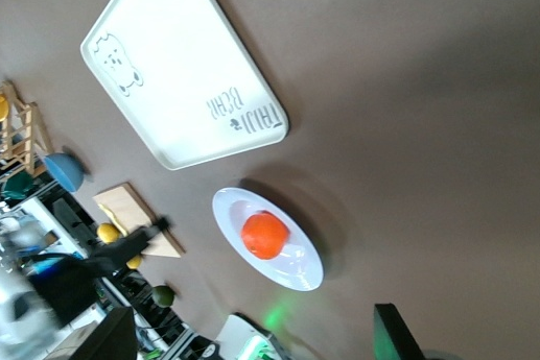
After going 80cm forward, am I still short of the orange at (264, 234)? no
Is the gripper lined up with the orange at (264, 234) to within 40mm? no
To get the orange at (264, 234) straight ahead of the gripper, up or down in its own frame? down
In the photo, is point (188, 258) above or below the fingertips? above
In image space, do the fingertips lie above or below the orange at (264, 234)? below
